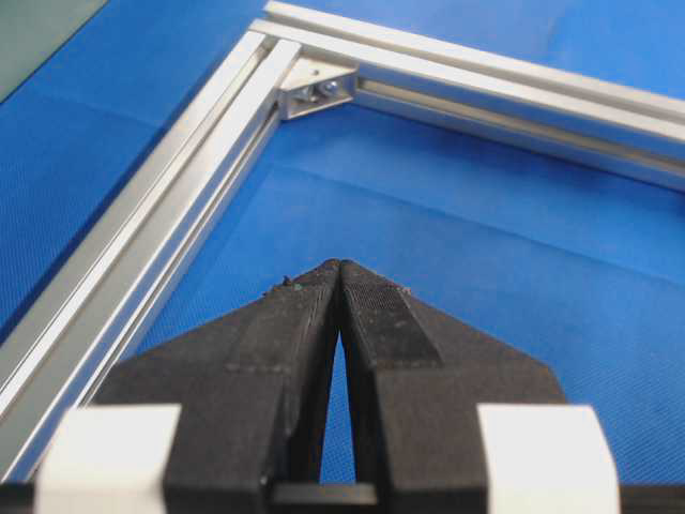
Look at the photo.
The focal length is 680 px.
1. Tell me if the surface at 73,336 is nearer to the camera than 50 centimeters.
yep
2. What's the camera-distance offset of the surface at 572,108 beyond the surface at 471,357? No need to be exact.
~21 centimeters
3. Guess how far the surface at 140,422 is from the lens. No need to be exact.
~7 centimeters
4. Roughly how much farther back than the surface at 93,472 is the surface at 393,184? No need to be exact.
~24 centimeters
